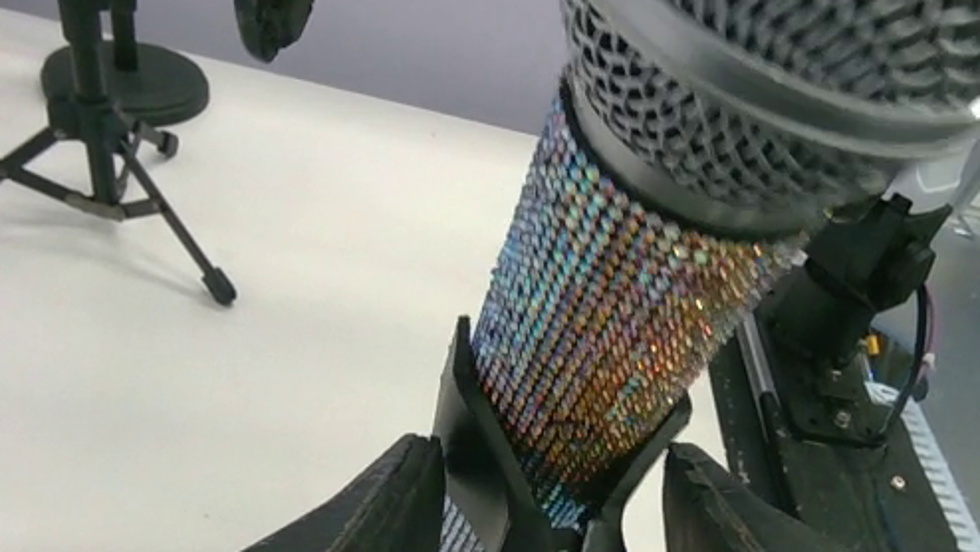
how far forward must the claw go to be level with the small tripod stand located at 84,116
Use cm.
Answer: about 29.8 cm
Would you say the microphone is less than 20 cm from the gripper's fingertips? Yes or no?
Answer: yes
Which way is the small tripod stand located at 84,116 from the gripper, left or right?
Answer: left
